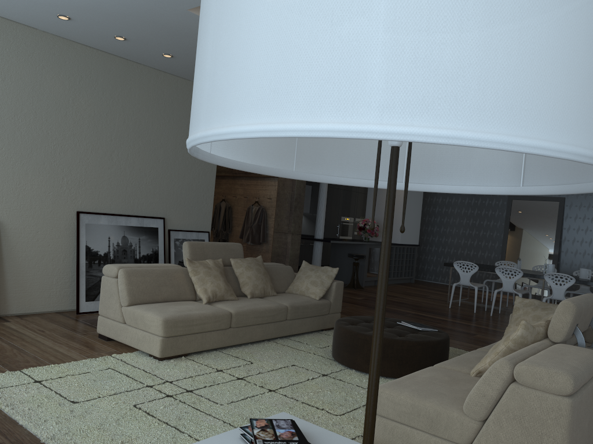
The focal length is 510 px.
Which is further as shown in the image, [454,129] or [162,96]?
[162,96]

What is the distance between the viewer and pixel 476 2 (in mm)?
535

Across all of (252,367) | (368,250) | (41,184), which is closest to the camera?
(252,367)

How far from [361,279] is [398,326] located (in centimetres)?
595

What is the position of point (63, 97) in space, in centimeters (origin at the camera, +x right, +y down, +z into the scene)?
(-253, -135, 559)

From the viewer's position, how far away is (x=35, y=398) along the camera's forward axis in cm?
315

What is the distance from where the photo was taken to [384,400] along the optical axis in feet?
9.28

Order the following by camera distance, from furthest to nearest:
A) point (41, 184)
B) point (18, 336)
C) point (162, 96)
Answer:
point (162, 96)
point (41, 184)
point (18, 336)

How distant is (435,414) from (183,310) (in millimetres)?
2511

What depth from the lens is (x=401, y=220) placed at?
1171 centimetres

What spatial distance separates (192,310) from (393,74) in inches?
166

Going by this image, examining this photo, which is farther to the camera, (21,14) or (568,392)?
(21,14)

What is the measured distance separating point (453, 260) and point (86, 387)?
10723 millimetres

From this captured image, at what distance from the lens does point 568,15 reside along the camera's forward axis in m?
0.55

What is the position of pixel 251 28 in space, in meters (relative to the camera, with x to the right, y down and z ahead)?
(-0.05, -0.24, 0.63)

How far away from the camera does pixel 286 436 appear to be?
2.37 meters

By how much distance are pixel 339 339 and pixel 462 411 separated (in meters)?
2.04

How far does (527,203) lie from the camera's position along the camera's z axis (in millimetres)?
11694

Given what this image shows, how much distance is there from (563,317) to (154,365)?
293 centimetres

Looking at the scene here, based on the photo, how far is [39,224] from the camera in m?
5.50

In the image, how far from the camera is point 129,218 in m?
6.29

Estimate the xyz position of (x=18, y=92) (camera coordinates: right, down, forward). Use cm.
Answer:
(-283, -133, 524)
